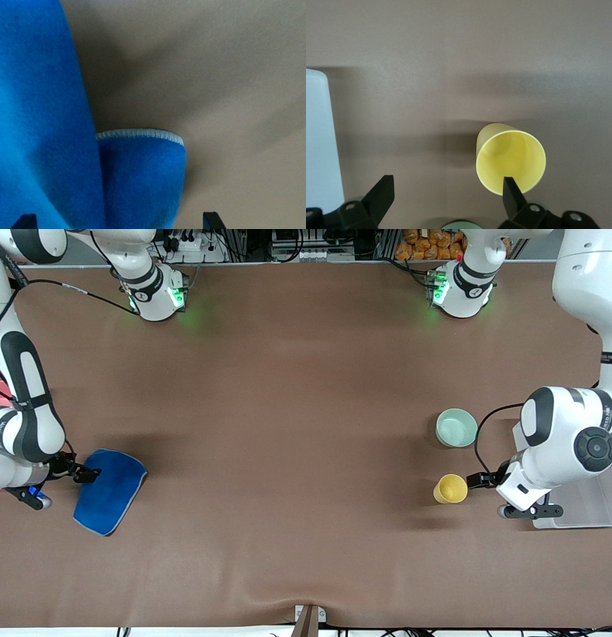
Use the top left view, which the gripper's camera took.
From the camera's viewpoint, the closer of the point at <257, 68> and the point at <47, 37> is the point at <47, 37>.
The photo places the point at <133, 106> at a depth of 17.0 centimetres.
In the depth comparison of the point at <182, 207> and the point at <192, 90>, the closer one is the point at <192, 90>.
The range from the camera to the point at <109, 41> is 15.2 centimetres.
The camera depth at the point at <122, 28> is 15.0 centimetres.
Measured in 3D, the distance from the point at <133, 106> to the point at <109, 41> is 4.0 centimetres.
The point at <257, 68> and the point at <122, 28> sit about 8.2 centimetres from each other.
